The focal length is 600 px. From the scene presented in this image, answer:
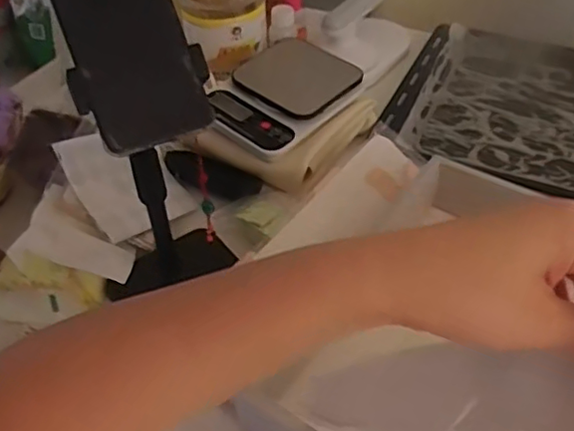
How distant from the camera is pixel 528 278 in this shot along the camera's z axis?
24.8 centimetres

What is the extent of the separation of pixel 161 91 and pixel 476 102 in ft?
1.654

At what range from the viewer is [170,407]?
0.288m

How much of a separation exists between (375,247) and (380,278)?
0.042ft

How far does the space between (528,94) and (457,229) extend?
61.3cm

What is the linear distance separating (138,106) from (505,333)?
0.260 m

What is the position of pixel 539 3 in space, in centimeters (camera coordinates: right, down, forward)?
(48.8, -40.8, 120.7)

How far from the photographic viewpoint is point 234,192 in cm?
69.9

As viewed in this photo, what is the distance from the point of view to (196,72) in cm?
40.2

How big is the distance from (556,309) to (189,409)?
0.576 feet

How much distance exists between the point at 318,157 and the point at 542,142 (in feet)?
0.883

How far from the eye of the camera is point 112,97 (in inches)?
14.91

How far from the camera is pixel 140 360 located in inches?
11.01

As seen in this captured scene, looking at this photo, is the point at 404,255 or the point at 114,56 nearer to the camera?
the point at 404,255

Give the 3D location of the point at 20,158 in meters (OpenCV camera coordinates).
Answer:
(-0.287, -0.061, 0.635)

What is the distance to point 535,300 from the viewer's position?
9.81 inches

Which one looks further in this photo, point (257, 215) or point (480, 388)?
point (257, 215)

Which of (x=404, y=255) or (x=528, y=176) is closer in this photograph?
(x=404, y=255)

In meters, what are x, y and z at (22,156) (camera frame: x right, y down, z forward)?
(-0.285, -0.063, 0.635)

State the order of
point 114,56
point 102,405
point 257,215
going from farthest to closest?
1. point 257,215
2. point 114,56
3. point 102,405

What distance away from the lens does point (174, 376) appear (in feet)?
0.930

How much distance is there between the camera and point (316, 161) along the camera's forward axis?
0.661 m

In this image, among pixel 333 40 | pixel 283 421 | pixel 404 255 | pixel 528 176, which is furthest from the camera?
pixel 333 40
